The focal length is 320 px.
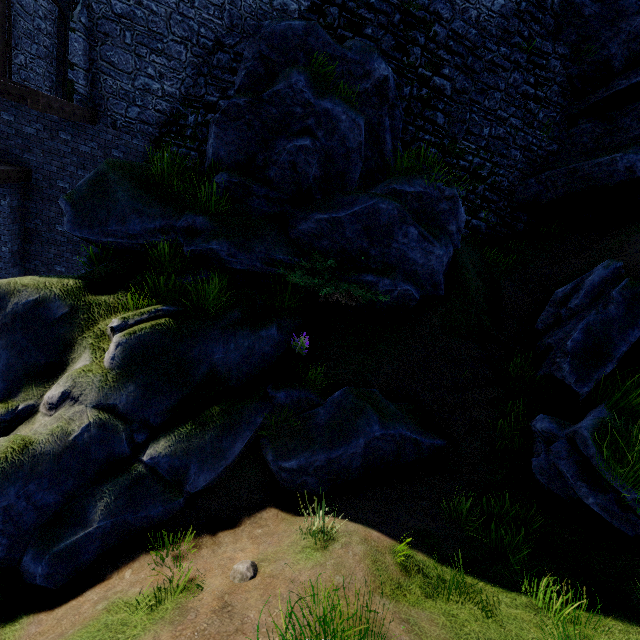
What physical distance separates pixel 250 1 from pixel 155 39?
3116mm

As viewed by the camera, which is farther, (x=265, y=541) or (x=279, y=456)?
(x=279, y=456)

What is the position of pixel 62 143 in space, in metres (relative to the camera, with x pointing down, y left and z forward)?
(-5.66, 8.26, 10.27)

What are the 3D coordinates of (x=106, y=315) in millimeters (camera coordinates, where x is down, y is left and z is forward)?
(-85, 4014, 6016)

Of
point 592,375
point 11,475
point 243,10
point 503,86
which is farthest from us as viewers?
point 503,86

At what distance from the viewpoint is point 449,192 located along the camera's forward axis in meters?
9.12

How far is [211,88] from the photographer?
1009cm

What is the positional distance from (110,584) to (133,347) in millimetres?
3342

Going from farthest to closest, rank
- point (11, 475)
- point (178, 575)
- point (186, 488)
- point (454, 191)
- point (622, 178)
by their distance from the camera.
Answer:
point (622, 178) → point (454, 191) → point (186, 488) → point (11, 475) → point (178, 575)

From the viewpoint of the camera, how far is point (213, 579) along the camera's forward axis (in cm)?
415

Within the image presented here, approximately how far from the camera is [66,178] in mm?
10672

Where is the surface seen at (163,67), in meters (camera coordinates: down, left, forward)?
(-7.91, 4.90, 10.02)

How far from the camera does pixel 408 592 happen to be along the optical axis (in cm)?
406

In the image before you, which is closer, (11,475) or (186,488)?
(11,475)

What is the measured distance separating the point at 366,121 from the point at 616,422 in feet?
30.6

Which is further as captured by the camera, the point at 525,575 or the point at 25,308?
the point at 25,308

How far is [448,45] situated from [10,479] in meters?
15.6

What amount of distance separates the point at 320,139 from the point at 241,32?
5.43 m

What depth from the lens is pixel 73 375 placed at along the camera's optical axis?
516cm

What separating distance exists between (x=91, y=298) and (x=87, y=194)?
9.62 ft

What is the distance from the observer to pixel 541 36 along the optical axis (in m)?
11.4

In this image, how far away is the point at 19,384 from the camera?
5344 mm

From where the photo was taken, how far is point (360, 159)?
863 cm
